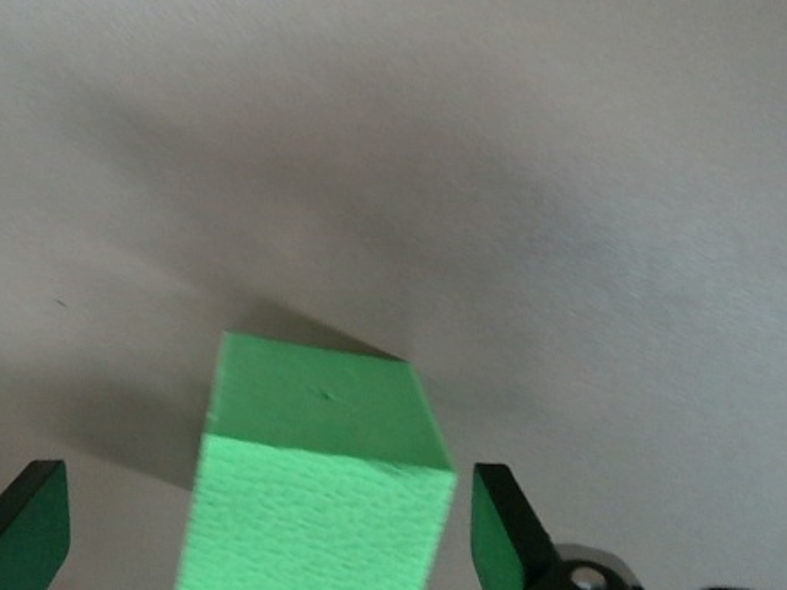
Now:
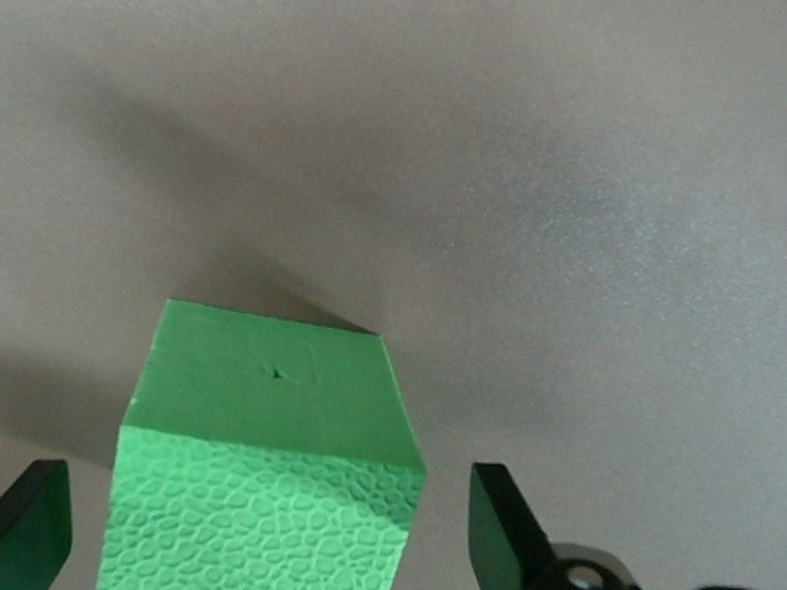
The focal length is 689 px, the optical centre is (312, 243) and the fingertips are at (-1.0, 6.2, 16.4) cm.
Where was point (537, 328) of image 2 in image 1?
[547, 356]
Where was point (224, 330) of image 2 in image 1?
[277, 358]
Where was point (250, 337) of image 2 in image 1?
[300, 364]
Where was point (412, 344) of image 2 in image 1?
[437, 370]
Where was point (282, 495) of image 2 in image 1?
[335, 493]
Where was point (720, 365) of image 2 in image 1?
[710, 387]
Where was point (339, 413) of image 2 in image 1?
[379, 427]
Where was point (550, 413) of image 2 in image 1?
[560, 431]
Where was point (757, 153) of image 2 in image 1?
[732, 201]
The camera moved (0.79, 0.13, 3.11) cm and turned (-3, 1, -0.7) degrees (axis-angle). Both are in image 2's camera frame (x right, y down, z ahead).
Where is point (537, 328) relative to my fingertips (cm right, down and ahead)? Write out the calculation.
In image 1: (547, 356)
Lens distortion: small
Corrected for the turn = (547, 356) rotated by (3, -1, 0.7) degrees = (531, 321)
Parallax in y = 321 - 328 = -7 px, too small to triangulate
Depth ≈ 19.6 cm
Right of the camera = (x - centre x) × depth / focal length = (537 - 312) × 19.6 / 689 = 6.4 cm
Down from the camera = (y - centre y) × depth / focal length = (328 - 243) × 19.6 / 689 = 2.4 cm
Offset = (right, down, depth) - fingertips = (6.4, 2.4, 19.6) - (-1.0, 6.2, 16.4) = (7.4, -3.8, 3.2) cm
If I closed now, would that point be between the fingertips? no
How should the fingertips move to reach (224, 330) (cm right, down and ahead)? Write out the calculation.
In image 1: (277, 358)
Lens distortion: small
Corrected for the turn = (277, 358) rotated by (3, -1, 0.7) degrees = (264, 321)
Parallax in x = 264 - 224 = 40 px
Pixels from centre = 264 - 312 = -48 px
Depth = (focal length × move right - pixels from centre × move ahead) / parallax = (689 × 0.79 - (-48) × 3.11) / 40 = (544.31 - (-149.28)) / 40 = 693.59 / 40 = 17.3 cm
Right of the camera = (x - centre x) × depth / focal length = (224 - 312) × 17.3 / 689 = -2.2 cm
Down from the camera = (y - centre y) × depth / focal length = (330 - 243) × 17.3 / 689 = 2.2 cm
Offset = (right, down, depth) - fingertips = (-2.2, 2.2, 17.3) - (-1.0, 6.2, 16.4) = (-1.2, -4.0, 0.9) cm
If I closed now, would that point be between the fingertips? no
